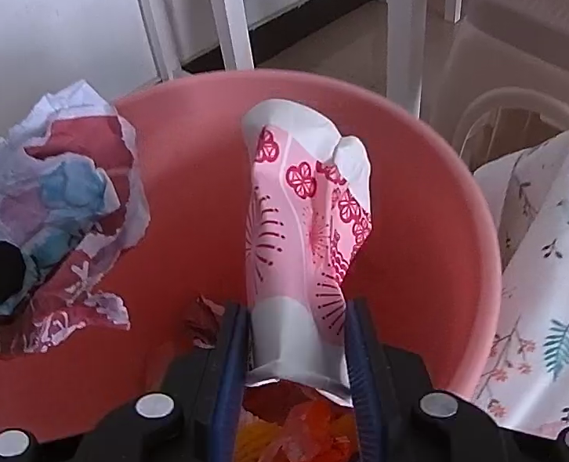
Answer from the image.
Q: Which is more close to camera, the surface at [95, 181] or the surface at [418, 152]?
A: the surface at [95, 181]
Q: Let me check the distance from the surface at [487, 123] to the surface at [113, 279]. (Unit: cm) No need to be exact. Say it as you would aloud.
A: forty-one centimetres
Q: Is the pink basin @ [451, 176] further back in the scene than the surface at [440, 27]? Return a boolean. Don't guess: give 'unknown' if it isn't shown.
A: false
